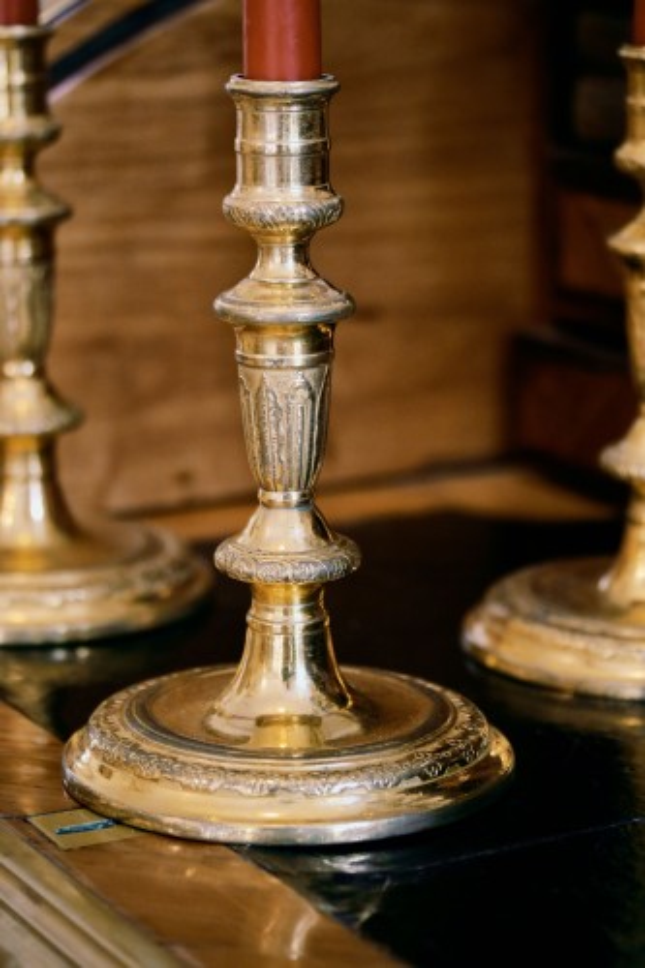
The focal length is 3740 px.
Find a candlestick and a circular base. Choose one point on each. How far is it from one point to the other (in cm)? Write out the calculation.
Candlestick: at (291, 670), depth ≈ 113.2 cm
Circular base: at (285, 785), depth ≈ 109.9 cm
Offset across the image ≈ 3.2 cm
Depth offset = 113.2 - 109.9 = 3.3 cm
Total distance = sqrt(offset across the image^2 + depth offset^2) = sqrt(3.2^2 + 3.3^2) = 4.6 cm
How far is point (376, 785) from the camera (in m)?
1.104
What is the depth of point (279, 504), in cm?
112.1
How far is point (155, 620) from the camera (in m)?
1.344
